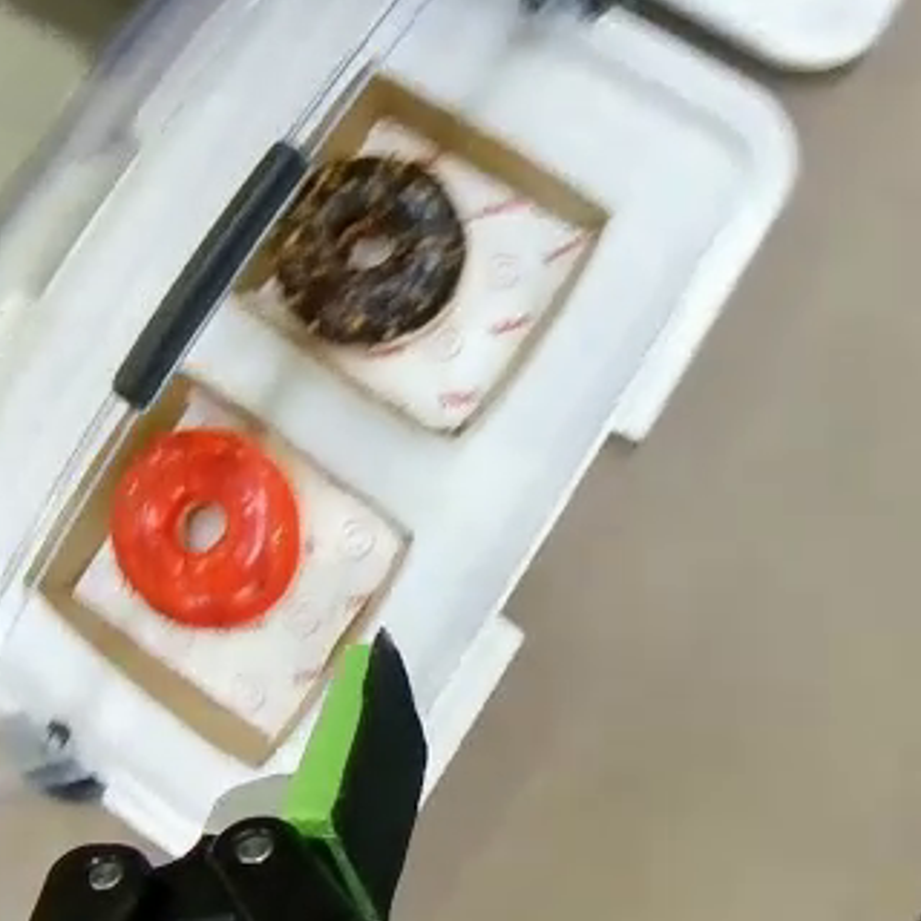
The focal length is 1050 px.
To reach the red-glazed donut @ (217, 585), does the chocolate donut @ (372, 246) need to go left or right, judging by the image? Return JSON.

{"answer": "left"}

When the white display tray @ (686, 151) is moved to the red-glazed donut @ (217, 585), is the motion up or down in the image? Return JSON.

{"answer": "down"}

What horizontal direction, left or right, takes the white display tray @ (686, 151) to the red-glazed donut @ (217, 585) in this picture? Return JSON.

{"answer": "left"}

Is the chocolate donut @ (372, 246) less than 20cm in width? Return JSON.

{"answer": true}

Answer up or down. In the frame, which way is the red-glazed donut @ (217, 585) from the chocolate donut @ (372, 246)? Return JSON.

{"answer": "down"}

